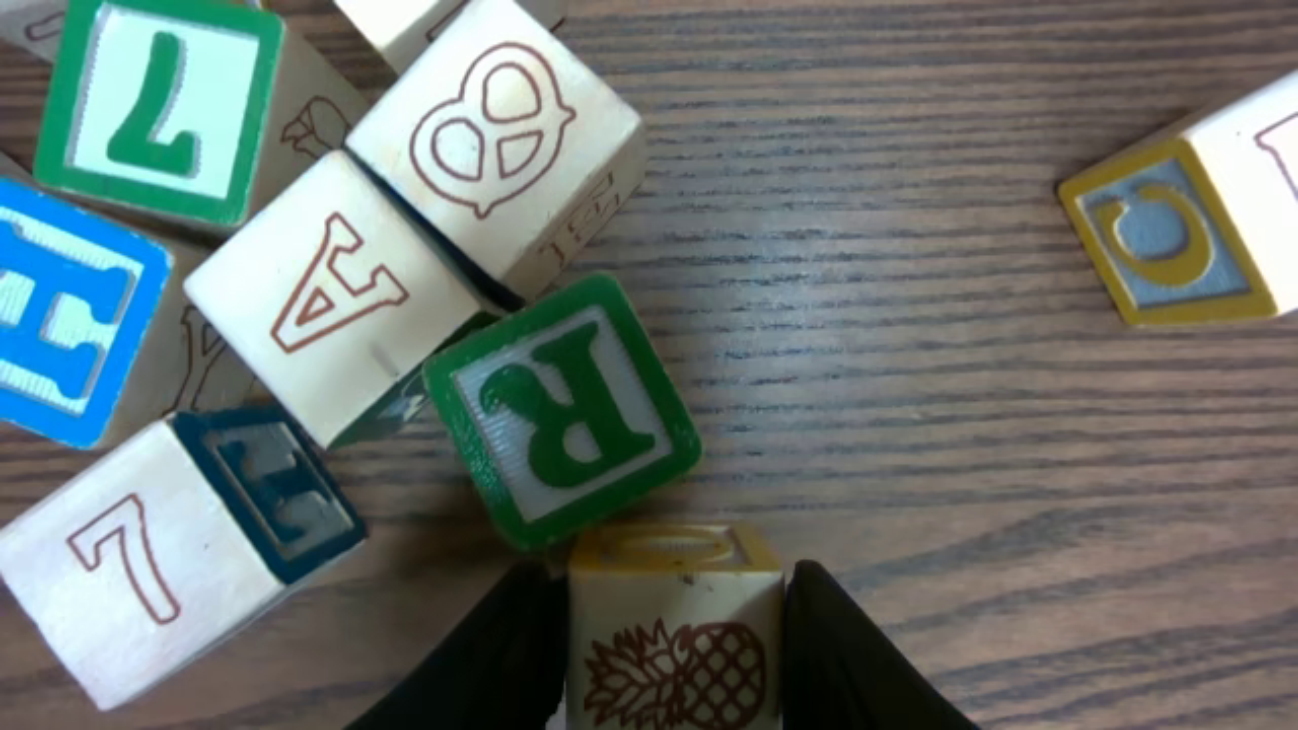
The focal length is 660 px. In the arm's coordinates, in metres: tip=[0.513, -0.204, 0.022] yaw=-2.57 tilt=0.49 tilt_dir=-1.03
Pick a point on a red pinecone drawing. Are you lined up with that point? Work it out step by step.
Red pinecone drawing: at (682, 678)
Going straight down, the gripper lands at: (644, 599)
Gap right in the image ≈ 0.005 m
Gap up in the image ≈ -0.004 m
Image right, in the arm's axes = (cos(yaw), sin(yaw)) = (cos(-2.57), sin(-2.57)) = (-0.841, -0.541)
Image up, in the arm's axes = (-sin(yaw), cos(yaw)) = (0.541, -0.841)
Move = gap right × image right + gap up × image up = 0.005 × (-0.841, -0.541) + (-0.004) × (0.541, -0.841) = (-0.006, 0.001) m
New position = tip + move = (0.513, -0.204) + (-0.006, 0.001) = (0.507, -0.203) m
Distance to move = √((-0.006)² + 0.001²) = 0.006 m
Lined up (within 0.02 m)? 0.006 < 0.02, so yes
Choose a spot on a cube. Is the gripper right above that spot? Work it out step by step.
Cube: at (191, 528)
Going straight down, the gripper lands at: (644, 599)
Gap right in the image ≈ -0.062 m
Gap up in the image ≈ 0.011 m
Image right, in the arm's axes = (cos(yaw), sin(yaw)) = (cos(-2.57), sin(-2.57)) = (-0.841, -0.541)
Image up, in the arm's axes = (-sin(yaw), cos(yaw)) = (0.541, -0.841)
Move = gap right × image right + gap up × image up = -0.062 × (-0.841, -0.541) + 0.011 × (0.541, -0.841) = (0.058, 0.024) m
New position = tip + move = (0.513, -0.204) + (0.058, 0.024) = (0.571, -0.180) m
Distance to move = √(0.058² + 0.024²) = 0.063 m
Lined up (within 0.02 m)? 0.063 ≥ 0.02, so no
